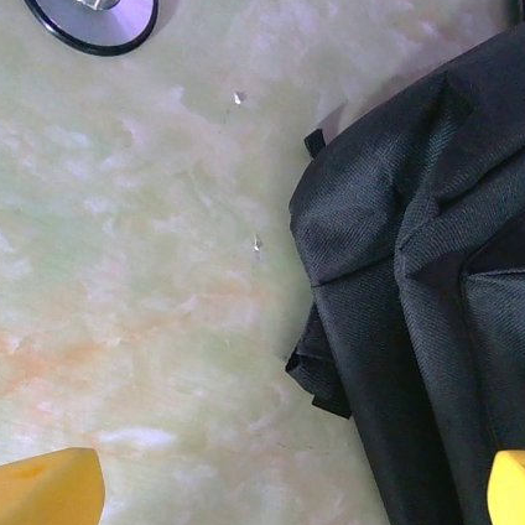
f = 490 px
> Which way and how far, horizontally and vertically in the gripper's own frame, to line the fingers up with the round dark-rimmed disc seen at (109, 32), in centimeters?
left by 6.6 centimeters; up by 6.9 centimeters
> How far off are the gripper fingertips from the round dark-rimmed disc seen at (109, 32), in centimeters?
15.4 centimeters
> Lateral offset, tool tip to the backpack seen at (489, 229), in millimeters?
right by 71 millimeters
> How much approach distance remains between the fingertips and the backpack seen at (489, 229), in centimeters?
10.1 centimeters
